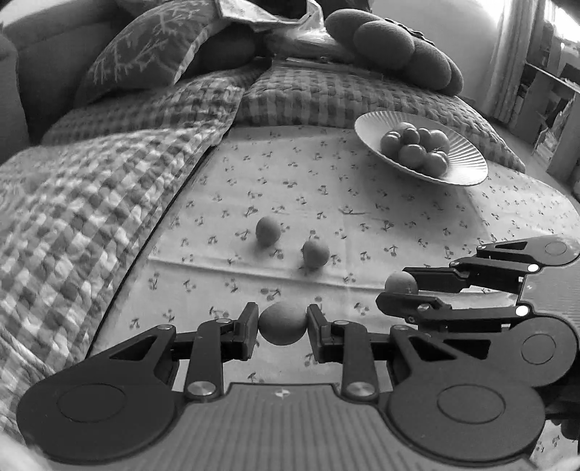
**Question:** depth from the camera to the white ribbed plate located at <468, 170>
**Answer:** 0.312 m.

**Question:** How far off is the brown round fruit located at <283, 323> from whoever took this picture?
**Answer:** 0.138 m.

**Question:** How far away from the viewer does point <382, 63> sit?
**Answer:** 0.434 m.

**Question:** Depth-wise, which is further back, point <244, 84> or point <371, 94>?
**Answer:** Point <244, 84>.

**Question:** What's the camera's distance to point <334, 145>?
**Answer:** 0.385 m.

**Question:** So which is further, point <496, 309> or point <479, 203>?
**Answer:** Point <479, 203>.

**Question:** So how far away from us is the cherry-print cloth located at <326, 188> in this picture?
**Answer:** 0.322 m.

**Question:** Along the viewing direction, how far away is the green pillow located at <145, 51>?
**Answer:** 0.361 m.

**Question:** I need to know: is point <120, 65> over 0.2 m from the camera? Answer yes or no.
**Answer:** Yes.

